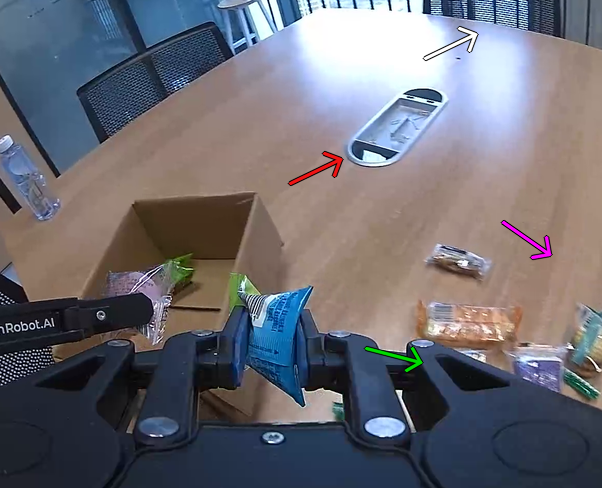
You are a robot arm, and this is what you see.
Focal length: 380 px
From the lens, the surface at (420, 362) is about 8.4 cm away.
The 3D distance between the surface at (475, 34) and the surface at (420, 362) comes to 98.6 cm.
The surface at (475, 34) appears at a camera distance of 79.2 cm.
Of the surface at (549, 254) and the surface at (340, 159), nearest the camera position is the surface at (549, 254).
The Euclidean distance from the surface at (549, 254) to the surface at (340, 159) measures 32.1 cm.
